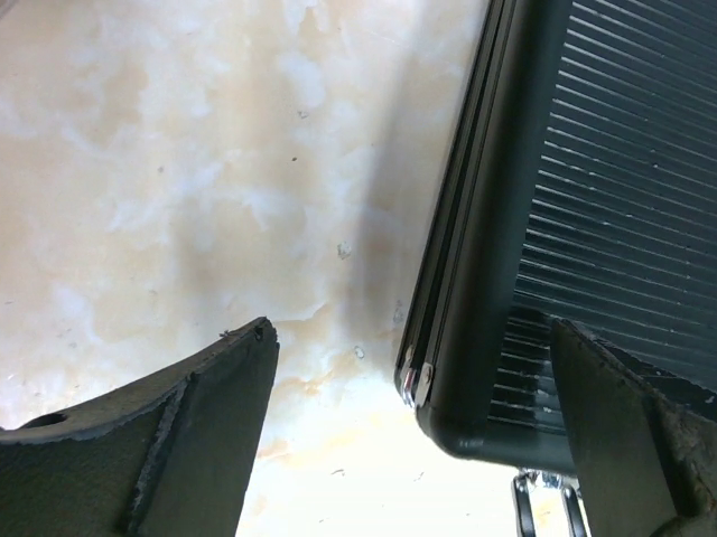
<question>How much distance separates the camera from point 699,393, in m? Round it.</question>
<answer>0.08</answer>
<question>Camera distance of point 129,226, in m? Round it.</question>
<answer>0.21</answer>
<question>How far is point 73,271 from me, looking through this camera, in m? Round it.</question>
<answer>0.21</answer>
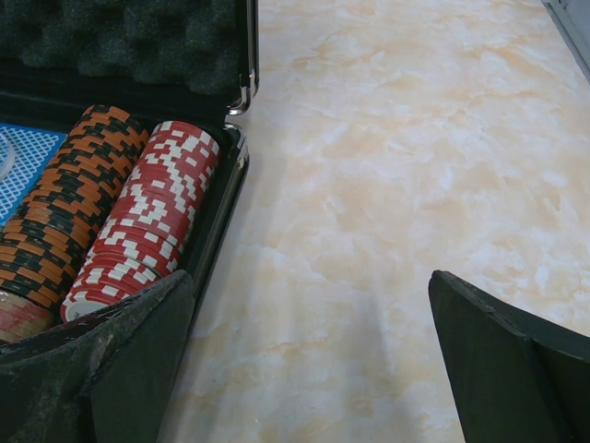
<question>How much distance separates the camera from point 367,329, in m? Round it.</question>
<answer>0.21</answer>
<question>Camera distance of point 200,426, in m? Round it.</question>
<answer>0.18</answer>
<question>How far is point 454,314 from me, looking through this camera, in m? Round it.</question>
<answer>0.12</answer>
